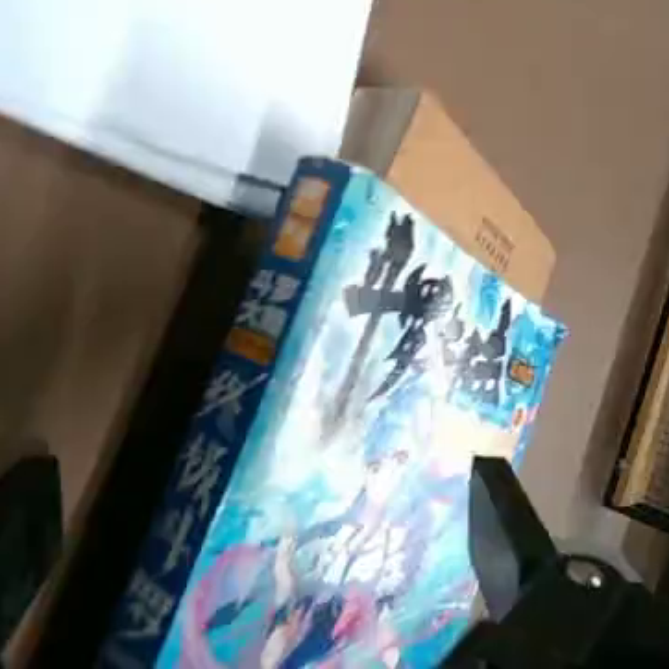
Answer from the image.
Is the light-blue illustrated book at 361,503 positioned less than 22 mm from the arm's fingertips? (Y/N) N.
